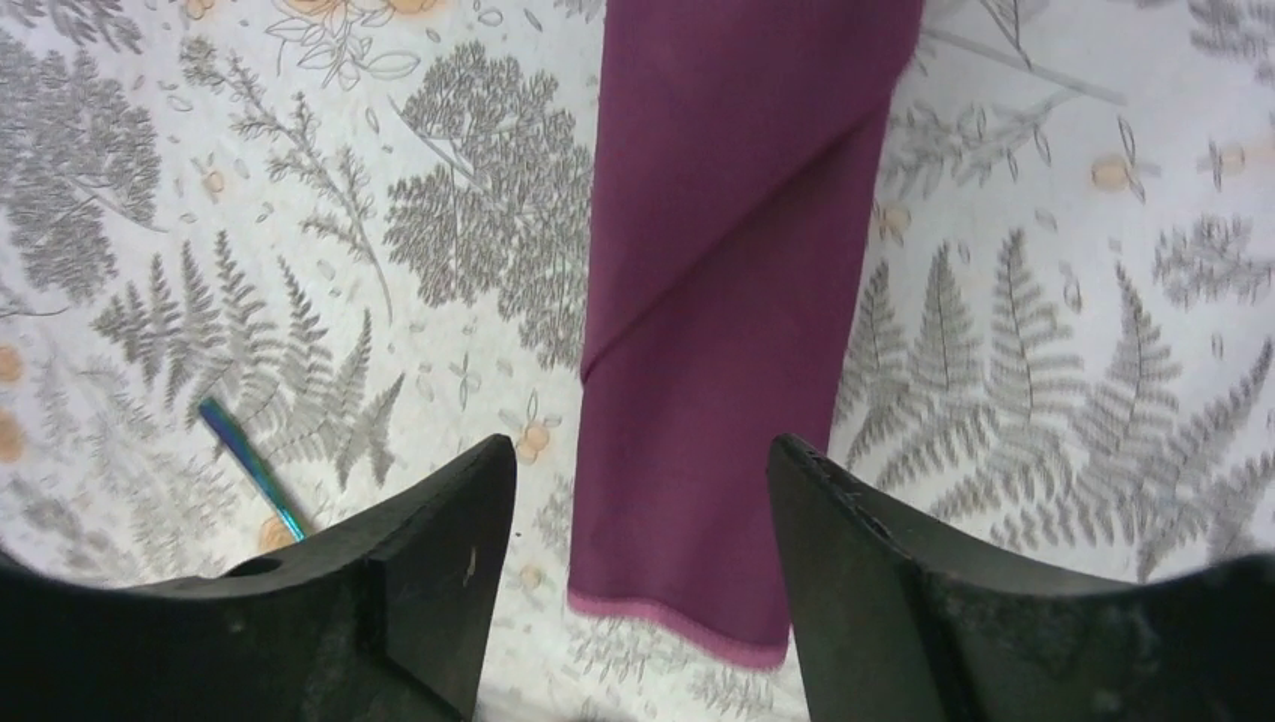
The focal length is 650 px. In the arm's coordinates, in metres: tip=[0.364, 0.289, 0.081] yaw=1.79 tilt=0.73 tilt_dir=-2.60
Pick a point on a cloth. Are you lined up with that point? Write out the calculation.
Cloth: at (746, 86)
Spot straight below the gripper: (697, 388)
Offset right in the image ~ 0.015 m
Offset up in the image ~ 0.091 m
Image right, in the arm's axes = (cos(yaw), sin(yaw)) = (cos(1.79), sin(1.79)) = (-0.217, 0.976)
Image up, in the arm's axes = (-sin(yaw), cos(yaw)) = (-0.976, -0.217)
Move = offset right * image right + offset up * image up = 0.015 * (-0.217, 0.976) + 0.091 * (-0.976, -0.217) = (-0.092, -0.005) m
Goal = tip + move = (0.364, 0.289) + (-0.092, -0.005) = (0.272, 0.284) m
Distance to move = sqrt((-0.092)**2 + (-0.005)**2) = 0.092 m
Lined up (within 0.02 m)? 0.092 >= 0.02, so no
